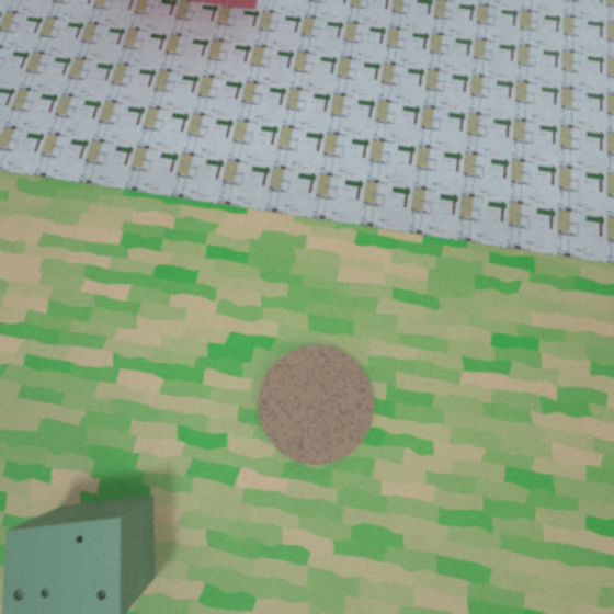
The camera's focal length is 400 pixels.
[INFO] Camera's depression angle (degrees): 77
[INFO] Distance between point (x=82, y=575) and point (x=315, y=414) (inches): 7
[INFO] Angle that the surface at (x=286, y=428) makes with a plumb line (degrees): 90
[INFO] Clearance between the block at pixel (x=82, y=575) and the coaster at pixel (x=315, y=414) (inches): 4
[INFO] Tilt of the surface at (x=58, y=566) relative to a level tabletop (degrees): 0
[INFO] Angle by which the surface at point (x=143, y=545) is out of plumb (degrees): 0
